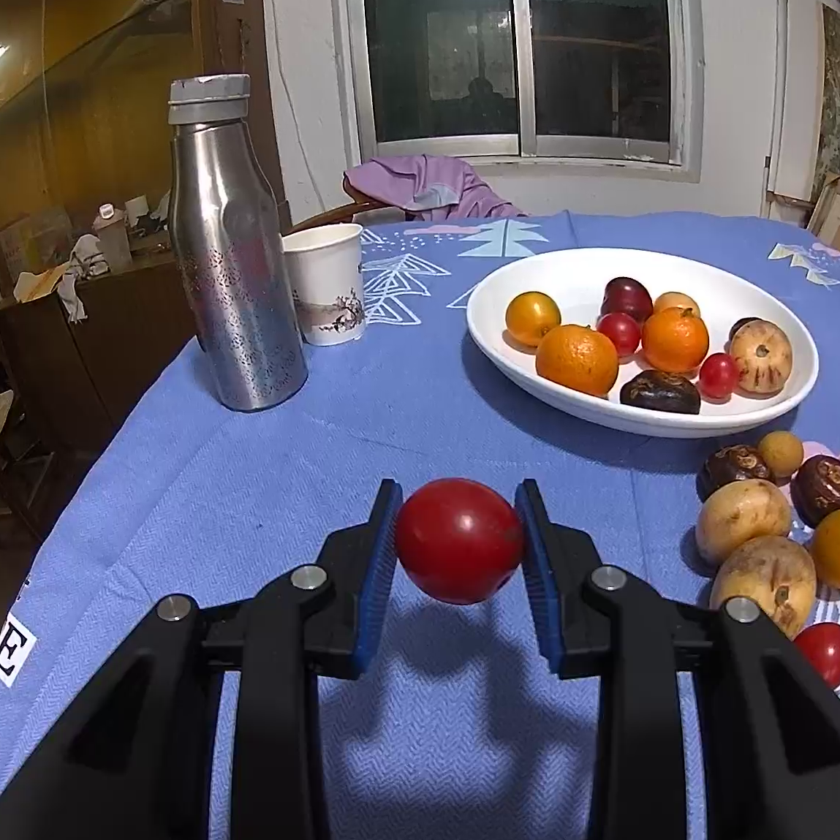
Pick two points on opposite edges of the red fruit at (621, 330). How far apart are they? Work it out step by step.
True span ≈ 3.0 cm
Edge pixels: (607, 313), (636, 349)
Apparent span = √((636 − 607)² + (349 − 313)²) = 46 px
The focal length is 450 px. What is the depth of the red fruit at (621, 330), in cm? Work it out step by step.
Distance from the camera = focal length × true span / apparent span = 450 × 3.0 / 46 = 29.3 cm
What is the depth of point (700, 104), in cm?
112.5
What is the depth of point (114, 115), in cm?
84.4
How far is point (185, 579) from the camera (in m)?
0.168
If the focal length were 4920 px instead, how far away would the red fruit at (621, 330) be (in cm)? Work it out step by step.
Distance from the camera = focal length × true span / apparent span = 4920 × 3.0 / 46 = 320.9 cm
